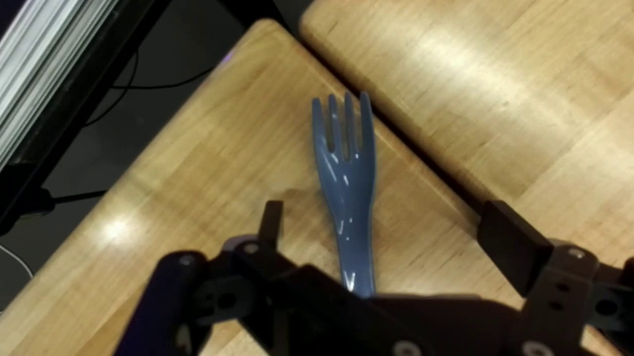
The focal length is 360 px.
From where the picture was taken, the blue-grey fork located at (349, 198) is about 15.9 centimeters away.
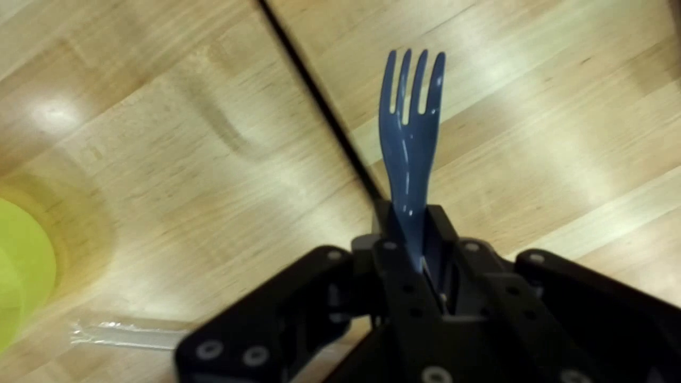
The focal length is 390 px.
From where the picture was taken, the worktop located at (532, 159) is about 25.9 centimeters away.
